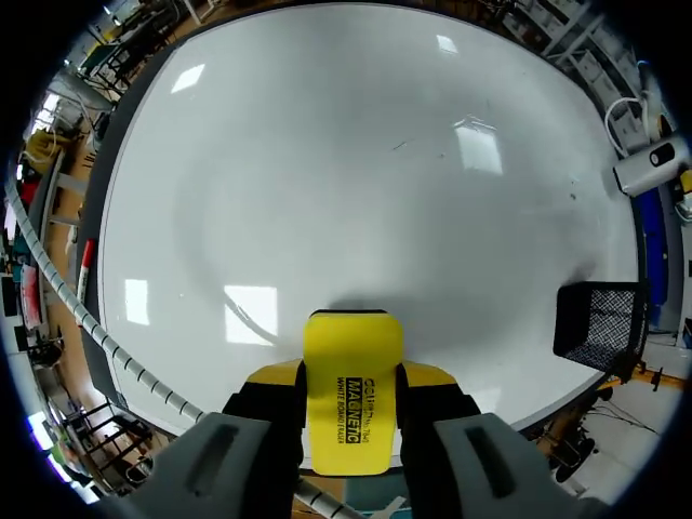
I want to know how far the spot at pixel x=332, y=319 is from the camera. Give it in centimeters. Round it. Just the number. 10
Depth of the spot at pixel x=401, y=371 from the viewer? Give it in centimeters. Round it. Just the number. 9
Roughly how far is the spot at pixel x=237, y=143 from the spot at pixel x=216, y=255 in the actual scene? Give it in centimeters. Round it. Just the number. 9
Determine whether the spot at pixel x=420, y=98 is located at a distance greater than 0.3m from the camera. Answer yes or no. No
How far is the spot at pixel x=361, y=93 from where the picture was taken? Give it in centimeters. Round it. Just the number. 16
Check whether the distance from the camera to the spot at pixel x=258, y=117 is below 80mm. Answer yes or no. No
